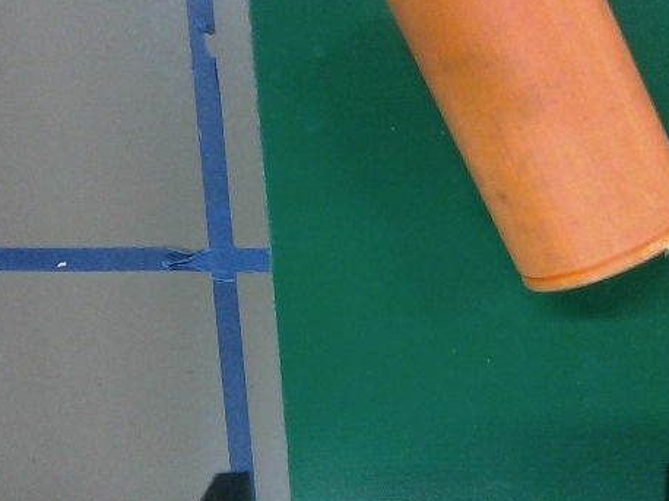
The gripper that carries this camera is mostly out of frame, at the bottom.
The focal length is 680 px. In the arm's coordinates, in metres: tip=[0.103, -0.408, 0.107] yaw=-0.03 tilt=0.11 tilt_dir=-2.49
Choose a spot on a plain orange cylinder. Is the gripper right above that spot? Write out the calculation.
Plain orange cylinder: pixel (504, 15)
Spot straight below the gripper: (457, 414)
Gap right in the image ≈ 0.012 m
Gap up in the image ≈ 0.108 m
Image right, in the arm's axes = (cos(yaw), sin(yaw)) = (cos(-0.03), sin(-0.03)) = (1.000, -0.030)
Image up, in the arm's axes = (-sin(yaw), cos(yaw)) = (0.030, 1.000)
Move = gap right * image right + gap up * image up = 0.012 * (1.000, -0.030) + 0.108 * (0.030, 1.000) = (0.015, 0.108) m
Goal = tip + move = (0.103, -0.408) + (0.015, 0.108) = (0.118, -0.300) m
Distance to move = sqrt(0.015^2 + 0.108^2) = 0.109 m
Lined up (within 0.02 m)? 0.109 >= 0.02, so no
